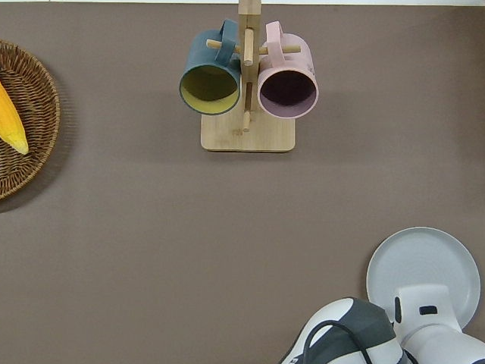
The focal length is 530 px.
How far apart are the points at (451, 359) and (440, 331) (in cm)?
8.5
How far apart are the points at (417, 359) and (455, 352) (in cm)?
5.9
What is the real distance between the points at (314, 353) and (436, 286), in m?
0.22
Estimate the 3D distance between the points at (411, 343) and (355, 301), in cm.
11.1
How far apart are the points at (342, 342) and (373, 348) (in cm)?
3.3
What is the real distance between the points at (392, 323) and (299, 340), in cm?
21.5
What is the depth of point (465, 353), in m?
0.50
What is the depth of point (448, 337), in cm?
55.1
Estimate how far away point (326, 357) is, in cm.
49.4
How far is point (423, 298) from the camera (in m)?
0.64
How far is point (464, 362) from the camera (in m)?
0.50
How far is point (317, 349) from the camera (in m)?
0.50
